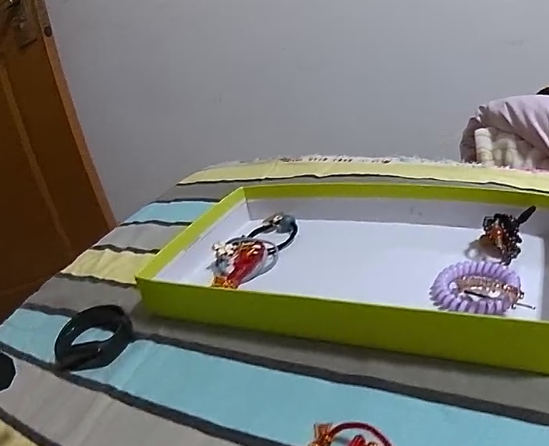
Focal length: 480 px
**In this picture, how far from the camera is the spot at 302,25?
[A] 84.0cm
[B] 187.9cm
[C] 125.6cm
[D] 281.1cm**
C

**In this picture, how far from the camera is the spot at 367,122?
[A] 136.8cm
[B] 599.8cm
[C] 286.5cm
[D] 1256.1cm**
A

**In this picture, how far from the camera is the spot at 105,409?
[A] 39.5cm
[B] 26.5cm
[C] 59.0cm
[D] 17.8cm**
B

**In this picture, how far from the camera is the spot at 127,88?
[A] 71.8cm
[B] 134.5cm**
B

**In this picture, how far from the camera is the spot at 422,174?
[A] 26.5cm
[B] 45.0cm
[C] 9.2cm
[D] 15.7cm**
B

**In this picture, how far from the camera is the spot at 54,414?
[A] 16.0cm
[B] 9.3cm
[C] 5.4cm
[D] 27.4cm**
D

